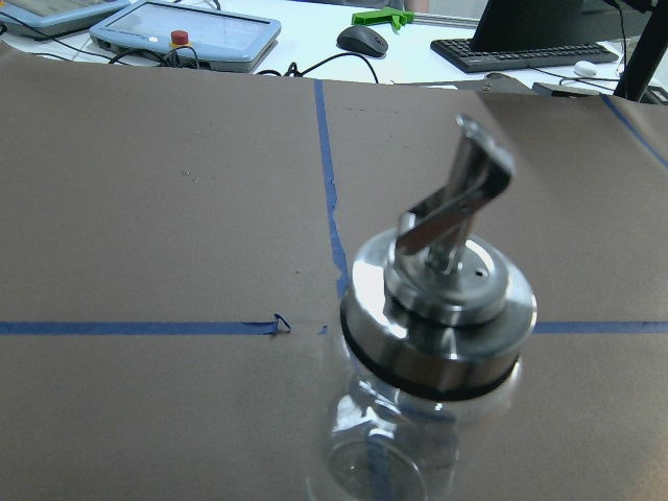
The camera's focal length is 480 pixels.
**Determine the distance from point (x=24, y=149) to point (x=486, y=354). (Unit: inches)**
around 18.1 inches

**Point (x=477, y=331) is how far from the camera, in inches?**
around 4.8 inches

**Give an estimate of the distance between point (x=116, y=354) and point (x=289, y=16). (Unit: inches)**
around 39.4 inches

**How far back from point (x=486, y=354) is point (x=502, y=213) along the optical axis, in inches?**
around 13.0 inches

